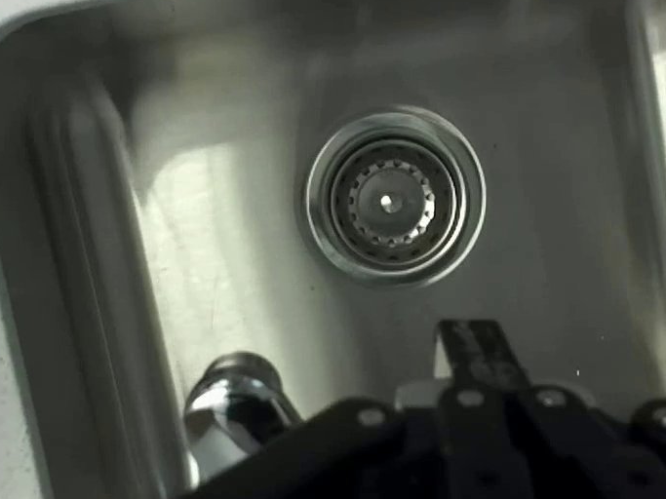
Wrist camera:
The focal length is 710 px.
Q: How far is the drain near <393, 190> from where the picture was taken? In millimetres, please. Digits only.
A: 477
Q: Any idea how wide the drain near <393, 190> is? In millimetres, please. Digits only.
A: 115
